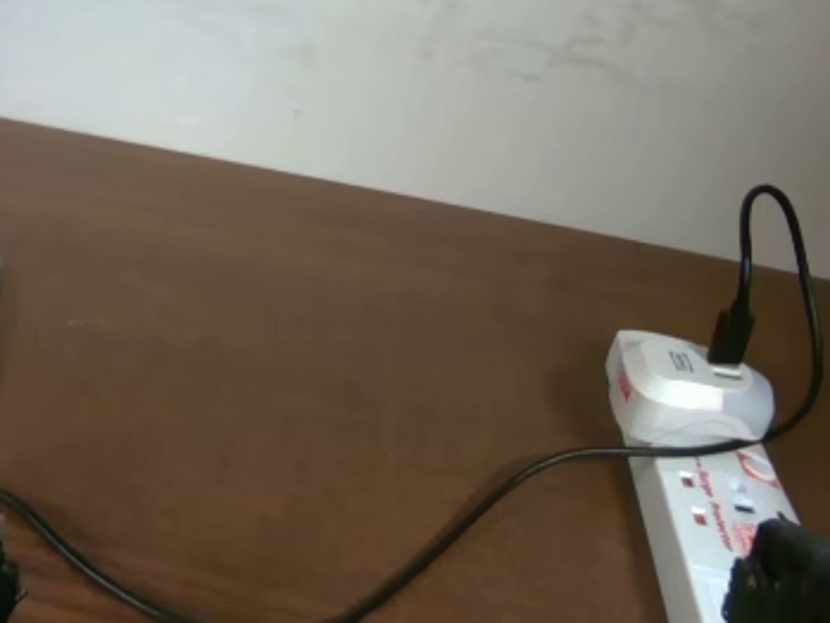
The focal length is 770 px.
Q1. How far in the gripper's pointing direction does the white adapter at (686, 403) lie beyond the fingertips? Roughly is fine. Answer in a sentence.
A1. The forward offset of the white adapter at (686, 403) from the gripper's fingertips along the gripper's pointing direction is 9 inches.

Q2. State whether the white adapter at (686, 403) appears left or right of the gripper. Answer in a sentence.
A2. Relative to the end effector, the white adapter at (686, 403) falls on the right.

